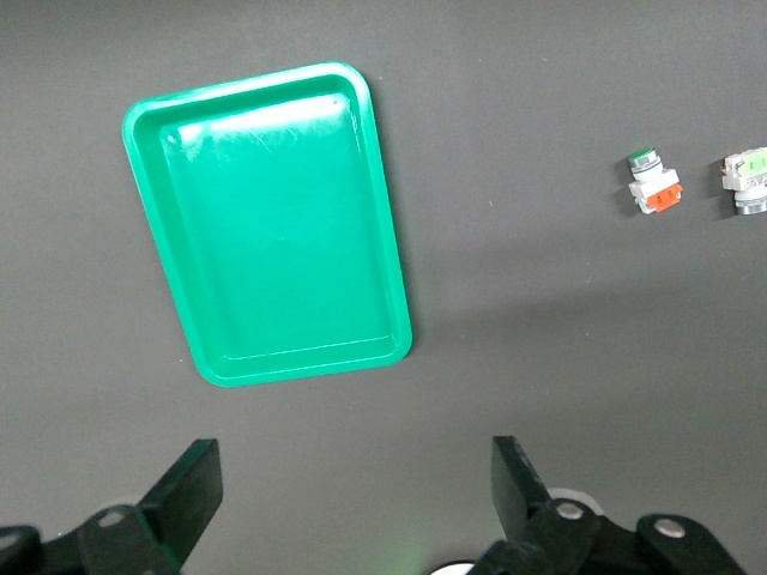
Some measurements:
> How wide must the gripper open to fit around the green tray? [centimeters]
26.5
